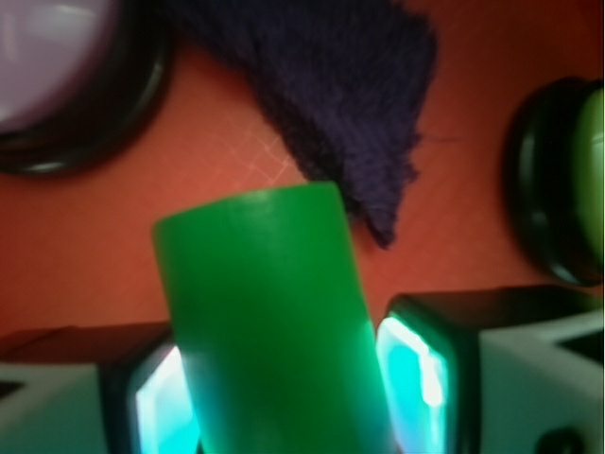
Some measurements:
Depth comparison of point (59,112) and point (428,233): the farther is point (428,233).
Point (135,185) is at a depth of 103 millimeters.
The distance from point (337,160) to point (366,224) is 27 millimeters.
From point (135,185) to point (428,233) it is 105 millimeters.
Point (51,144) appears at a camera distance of 87 millimeters.
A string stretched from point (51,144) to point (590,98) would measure 175 millimeters.
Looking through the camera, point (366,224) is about 109 millimeters away.
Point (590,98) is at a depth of 93 millimeters.
